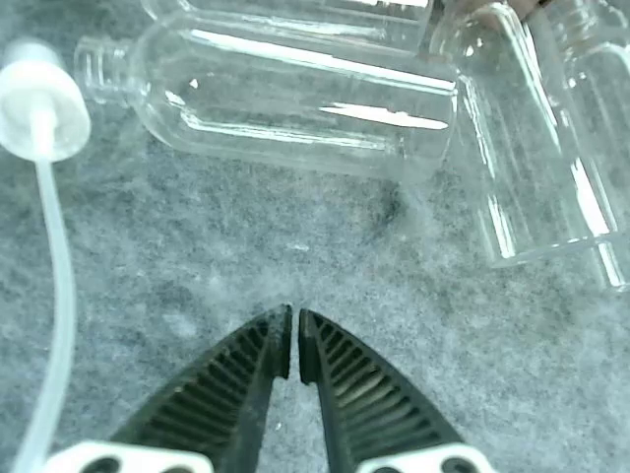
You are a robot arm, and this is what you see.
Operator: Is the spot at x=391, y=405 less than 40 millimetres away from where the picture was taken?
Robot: no
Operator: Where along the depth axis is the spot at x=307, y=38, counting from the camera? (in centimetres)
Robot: 17.1 centimetres.
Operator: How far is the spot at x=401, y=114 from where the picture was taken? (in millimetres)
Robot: Approximately 173 millimetres.
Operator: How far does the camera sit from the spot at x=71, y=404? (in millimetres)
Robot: Estimated at 129 millimetres.
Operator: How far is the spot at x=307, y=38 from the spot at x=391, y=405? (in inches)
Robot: Roughly 5.4 inches.
